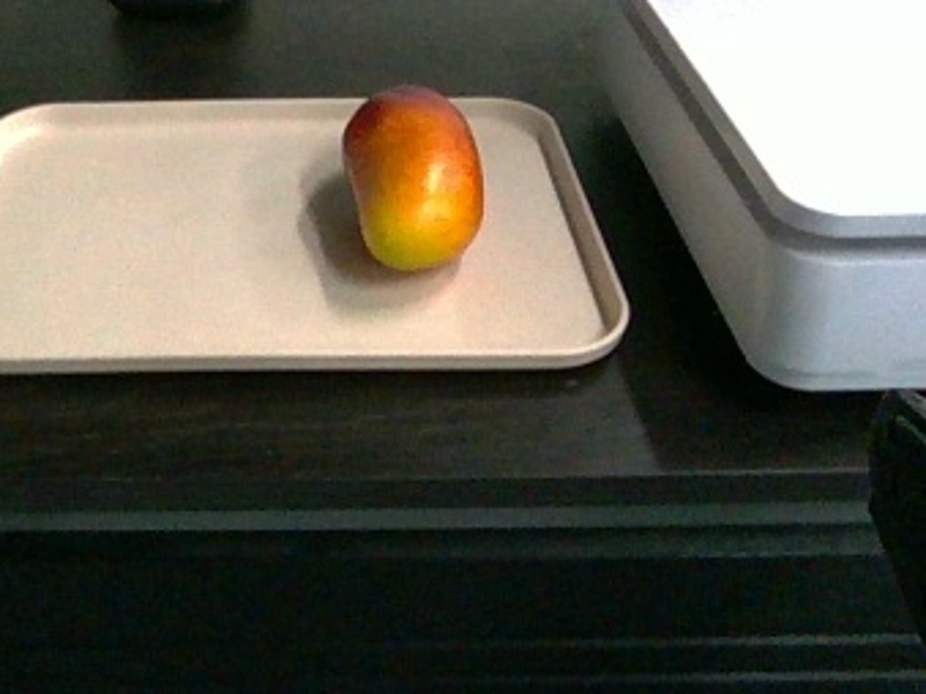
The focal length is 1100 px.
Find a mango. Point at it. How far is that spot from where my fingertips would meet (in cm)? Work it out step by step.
Where the fingertips would meet: at (415, 441), depth ≈ 10.0 cm
Mango: at (411, 154), depth ≈ 46.8 cm
Ahead = object depth - fingertip depth = 46.8 - 10.0 = 36.8 cm
Right of the fingertips ≈ 3.0 cm
Down from the fingertips ≈ -3.9 cm
Distance = √(ahead² + right² + down²) = √(36.8² + 3.0² + (-3.9)²) = 37.1 cm
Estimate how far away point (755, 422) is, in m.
0.399
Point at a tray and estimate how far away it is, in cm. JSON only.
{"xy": [137, 236], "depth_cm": 51.4}
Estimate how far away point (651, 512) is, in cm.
39.5
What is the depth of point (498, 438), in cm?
39.7
